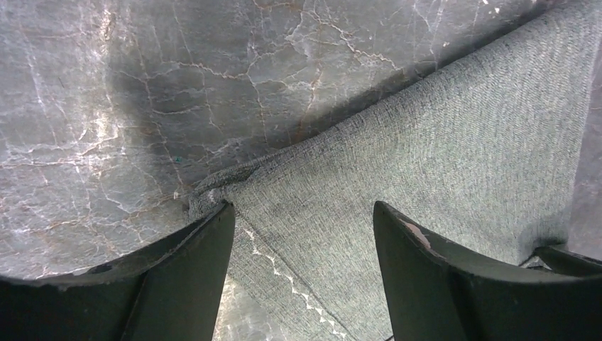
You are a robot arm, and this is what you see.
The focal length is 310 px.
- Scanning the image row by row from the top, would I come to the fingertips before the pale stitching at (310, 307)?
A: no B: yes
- B
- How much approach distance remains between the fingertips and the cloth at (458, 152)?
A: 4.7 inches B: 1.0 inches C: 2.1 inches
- C
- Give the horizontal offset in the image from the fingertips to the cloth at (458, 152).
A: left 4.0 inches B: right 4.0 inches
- B
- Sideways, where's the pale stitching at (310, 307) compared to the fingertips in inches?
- right 0.2 inches
